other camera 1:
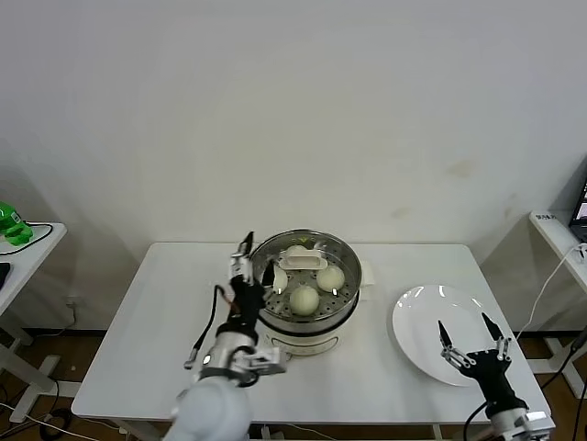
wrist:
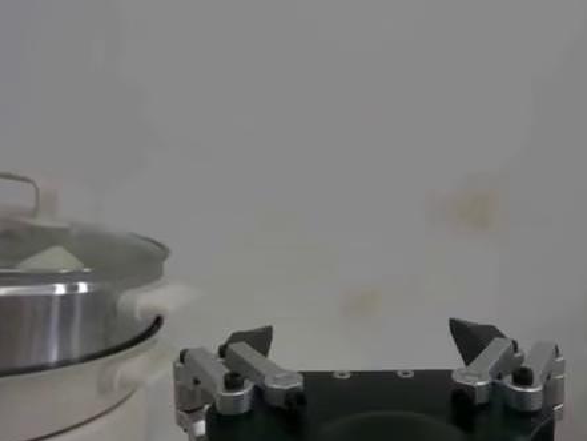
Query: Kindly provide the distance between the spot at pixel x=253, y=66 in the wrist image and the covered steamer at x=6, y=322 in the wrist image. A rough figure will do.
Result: 0.51 metres.
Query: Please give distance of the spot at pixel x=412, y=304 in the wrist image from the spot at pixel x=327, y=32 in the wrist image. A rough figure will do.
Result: 0.43 metres.
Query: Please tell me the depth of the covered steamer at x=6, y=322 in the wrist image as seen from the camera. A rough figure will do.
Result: 0.32 metres.
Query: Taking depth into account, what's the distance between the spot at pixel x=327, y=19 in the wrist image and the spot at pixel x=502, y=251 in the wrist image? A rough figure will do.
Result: 0.44 metres.
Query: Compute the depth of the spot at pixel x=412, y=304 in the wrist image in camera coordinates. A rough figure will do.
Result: 0.66 metres.
